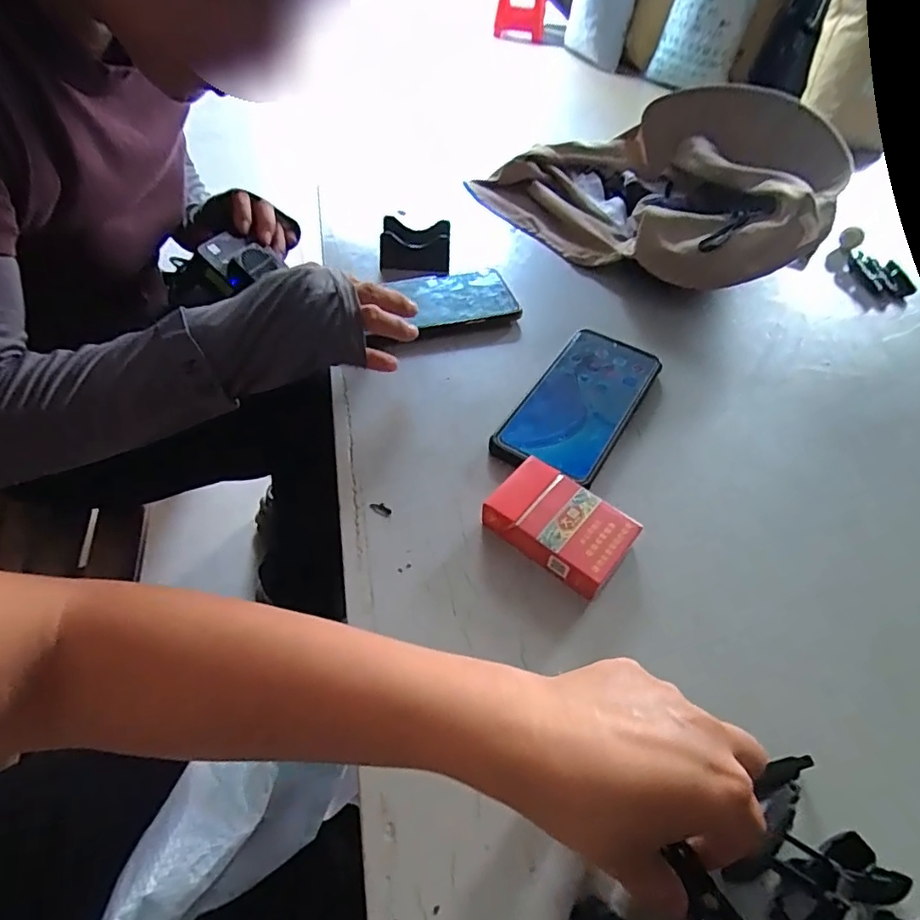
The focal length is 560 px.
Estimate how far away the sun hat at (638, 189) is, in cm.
61.6
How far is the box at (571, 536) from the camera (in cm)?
36.9
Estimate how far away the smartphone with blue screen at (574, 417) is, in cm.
44.9
